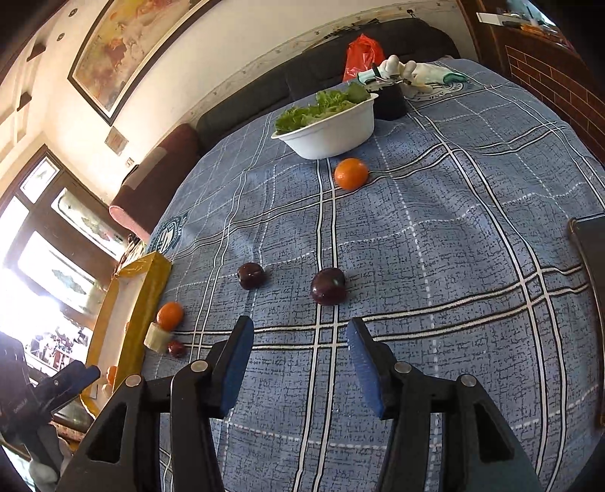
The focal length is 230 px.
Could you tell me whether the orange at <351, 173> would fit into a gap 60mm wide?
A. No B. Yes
B
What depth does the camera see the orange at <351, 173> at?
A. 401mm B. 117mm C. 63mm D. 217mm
D
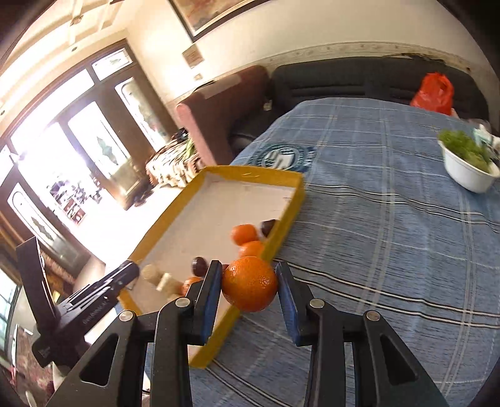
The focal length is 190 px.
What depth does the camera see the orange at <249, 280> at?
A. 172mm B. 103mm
B
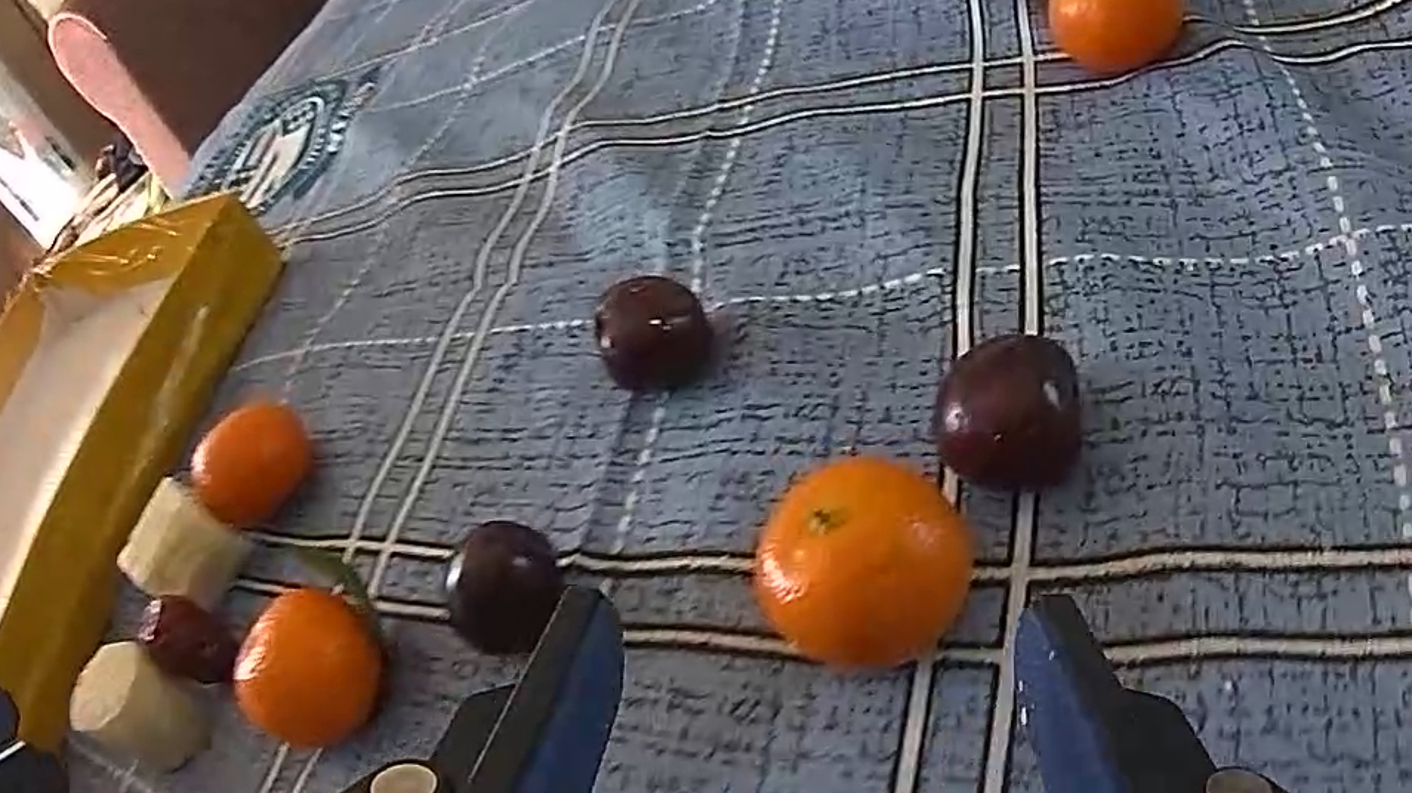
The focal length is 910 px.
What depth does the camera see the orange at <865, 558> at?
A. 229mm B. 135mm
B
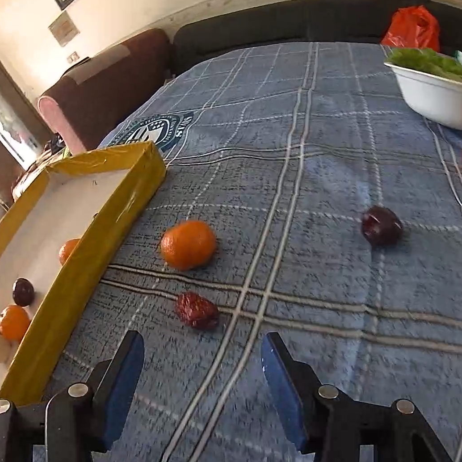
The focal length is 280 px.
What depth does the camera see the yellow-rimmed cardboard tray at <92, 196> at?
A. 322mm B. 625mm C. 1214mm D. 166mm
A
